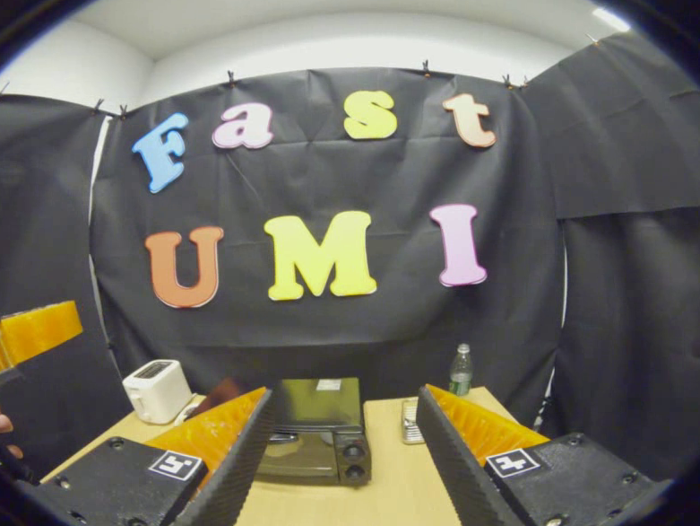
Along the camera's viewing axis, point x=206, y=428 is 9 cm out.
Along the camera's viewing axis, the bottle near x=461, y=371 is 68 cm out.
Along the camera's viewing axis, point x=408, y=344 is 90 cm out.
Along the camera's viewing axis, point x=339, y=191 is 93 cm out.
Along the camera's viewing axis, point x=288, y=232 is 90 cm out.
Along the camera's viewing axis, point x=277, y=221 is 90 cm out.
